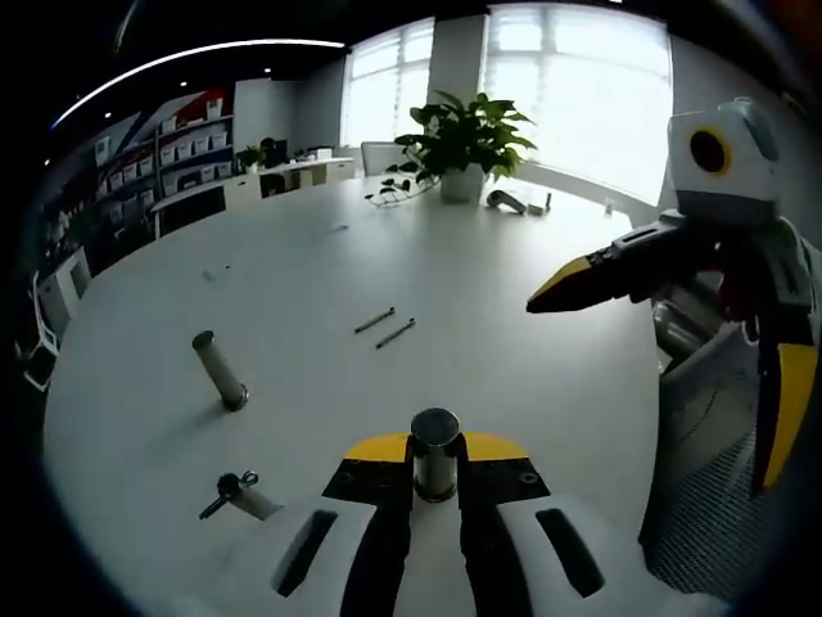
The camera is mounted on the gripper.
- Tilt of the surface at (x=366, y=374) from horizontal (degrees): 0 deg
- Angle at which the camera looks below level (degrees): 35 deg
